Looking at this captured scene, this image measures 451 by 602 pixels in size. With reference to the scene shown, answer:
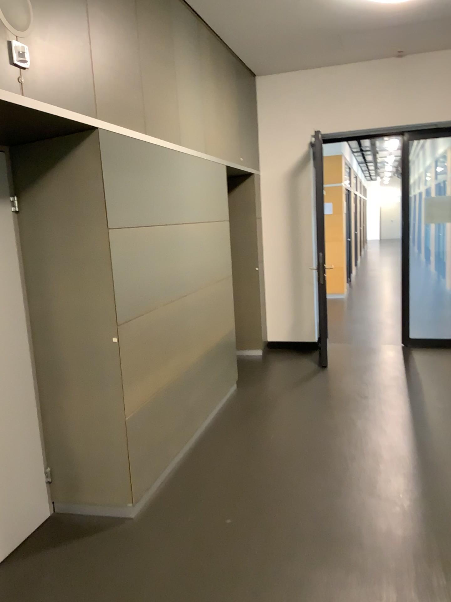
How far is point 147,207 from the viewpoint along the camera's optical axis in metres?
2.99

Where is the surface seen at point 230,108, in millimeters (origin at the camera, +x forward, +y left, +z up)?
(4836, -55, 1794)

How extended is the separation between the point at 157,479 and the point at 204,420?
2.90 feet

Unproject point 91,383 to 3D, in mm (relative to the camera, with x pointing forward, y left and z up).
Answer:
(2711, 719, -480)

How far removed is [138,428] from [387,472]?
5.06 ft

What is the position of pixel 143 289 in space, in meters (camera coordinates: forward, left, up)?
(2.92, 0.47, 0.03)

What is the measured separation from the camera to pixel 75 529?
269cm

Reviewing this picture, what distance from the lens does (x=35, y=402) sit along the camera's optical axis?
9.08ft

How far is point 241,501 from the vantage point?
2869 mm

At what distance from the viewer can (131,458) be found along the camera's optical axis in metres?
2.77

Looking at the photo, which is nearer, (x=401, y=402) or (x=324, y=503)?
(x=324, y=503)

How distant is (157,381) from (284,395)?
1721mm

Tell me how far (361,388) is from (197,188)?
90.3 inches

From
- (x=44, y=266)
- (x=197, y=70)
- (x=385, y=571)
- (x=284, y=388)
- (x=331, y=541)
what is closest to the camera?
(x=385, y=571)

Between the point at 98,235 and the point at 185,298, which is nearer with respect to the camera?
the point at 98,235

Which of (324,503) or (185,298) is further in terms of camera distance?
(185,298)

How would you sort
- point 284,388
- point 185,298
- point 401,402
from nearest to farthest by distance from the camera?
point 185,298 → point 401,402 → point 284,388

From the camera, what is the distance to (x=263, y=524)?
8.65ft

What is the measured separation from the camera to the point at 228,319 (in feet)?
15.6

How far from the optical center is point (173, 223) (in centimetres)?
340

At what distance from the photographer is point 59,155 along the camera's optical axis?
8.32 ft

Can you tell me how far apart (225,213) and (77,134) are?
2.25 meters

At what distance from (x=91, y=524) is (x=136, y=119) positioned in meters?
2.26
